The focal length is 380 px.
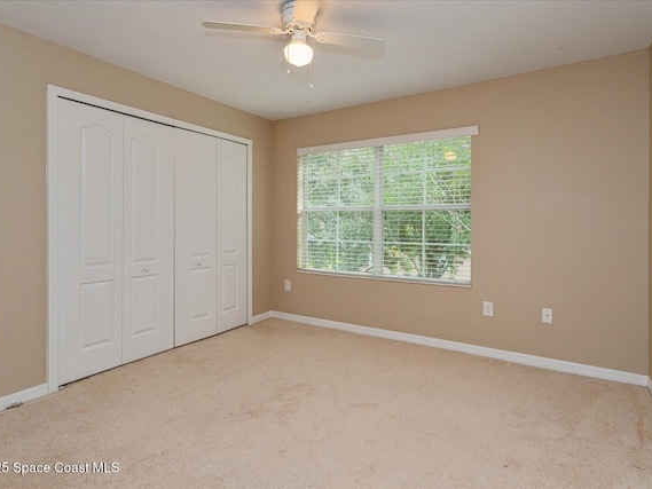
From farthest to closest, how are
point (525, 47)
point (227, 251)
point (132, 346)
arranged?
point (227, 251)
point (132, 346)
point (525, 47)

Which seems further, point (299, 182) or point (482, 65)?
point (299, 182)

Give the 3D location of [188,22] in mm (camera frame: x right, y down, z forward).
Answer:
(-878, -1421, 2440)

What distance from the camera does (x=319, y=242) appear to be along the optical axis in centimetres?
450

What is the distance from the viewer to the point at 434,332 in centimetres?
366

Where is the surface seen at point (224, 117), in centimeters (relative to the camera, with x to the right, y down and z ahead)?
(-109, -136, 408)

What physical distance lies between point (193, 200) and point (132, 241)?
2.43ft

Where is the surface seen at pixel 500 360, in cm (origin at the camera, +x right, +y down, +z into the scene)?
(152, 101, 327)

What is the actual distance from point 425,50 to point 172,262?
9.27 ft

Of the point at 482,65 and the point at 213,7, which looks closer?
the point at 213,7

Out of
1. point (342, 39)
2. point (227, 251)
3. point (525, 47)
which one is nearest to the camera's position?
point (342, 39)

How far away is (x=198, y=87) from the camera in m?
3.57

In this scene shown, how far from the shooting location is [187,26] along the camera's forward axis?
250 centimetres

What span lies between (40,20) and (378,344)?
11.8 feet

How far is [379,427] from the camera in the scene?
2203 mm

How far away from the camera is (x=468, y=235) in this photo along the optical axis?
350 cm

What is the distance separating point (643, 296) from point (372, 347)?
7.14 ft

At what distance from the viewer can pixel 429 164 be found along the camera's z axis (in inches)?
145

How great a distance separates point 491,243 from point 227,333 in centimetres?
282

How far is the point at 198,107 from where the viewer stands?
3.80 m

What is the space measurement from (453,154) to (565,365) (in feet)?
6.70

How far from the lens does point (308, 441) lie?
6.79 ft

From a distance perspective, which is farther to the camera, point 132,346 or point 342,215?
point 342,215
